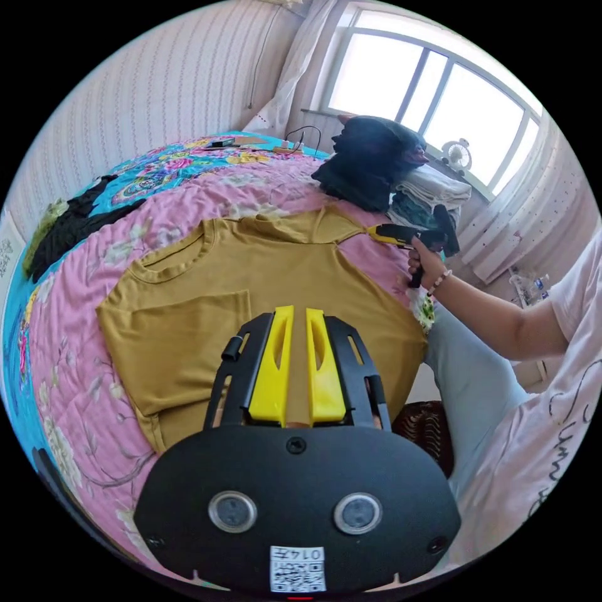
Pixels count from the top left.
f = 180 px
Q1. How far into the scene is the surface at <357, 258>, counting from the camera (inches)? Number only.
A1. 17.0

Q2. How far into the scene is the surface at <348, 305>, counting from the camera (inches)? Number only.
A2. 13.6

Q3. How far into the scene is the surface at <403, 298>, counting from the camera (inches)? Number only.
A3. 15.8

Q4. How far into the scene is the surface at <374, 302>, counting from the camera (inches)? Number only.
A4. 14.1

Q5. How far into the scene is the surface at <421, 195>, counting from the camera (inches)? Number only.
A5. 21.1

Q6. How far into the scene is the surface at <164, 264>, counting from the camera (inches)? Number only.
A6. 12.1

